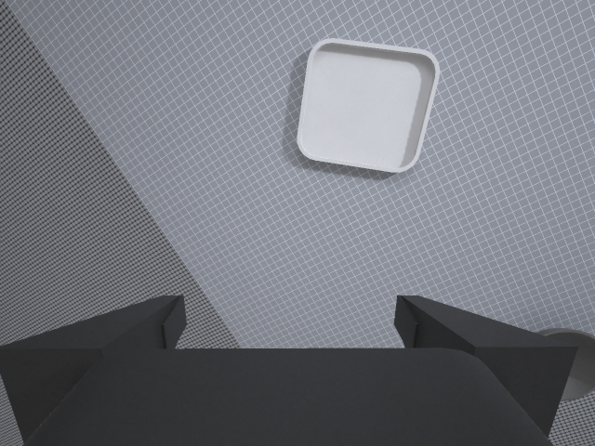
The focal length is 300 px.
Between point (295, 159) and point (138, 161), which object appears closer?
point (295, 159)

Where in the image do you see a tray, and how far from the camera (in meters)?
(366, 104), 0.317 meters

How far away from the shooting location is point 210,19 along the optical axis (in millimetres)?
316

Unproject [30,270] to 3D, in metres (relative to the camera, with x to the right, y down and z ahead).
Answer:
(-1.387, 0.248, 1.542)

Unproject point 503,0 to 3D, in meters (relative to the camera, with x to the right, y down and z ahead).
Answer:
(0.195, -0.211, 0.282)

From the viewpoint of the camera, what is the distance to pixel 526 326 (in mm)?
364

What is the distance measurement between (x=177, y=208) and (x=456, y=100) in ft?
1.12

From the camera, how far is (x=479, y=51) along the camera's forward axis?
11.62 inches

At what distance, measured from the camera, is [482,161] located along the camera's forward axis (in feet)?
1.05

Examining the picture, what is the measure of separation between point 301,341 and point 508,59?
0.40m

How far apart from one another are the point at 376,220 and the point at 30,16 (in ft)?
1.51

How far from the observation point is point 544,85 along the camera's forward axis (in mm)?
296

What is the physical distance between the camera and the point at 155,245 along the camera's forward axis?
1417mm

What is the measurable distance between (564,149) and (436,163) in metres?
0.13

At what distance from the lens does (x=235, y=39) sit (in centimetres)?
31.8

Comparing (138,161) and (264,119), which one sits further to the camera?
(138,161)

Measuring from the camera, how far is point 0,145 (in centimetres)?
137.5
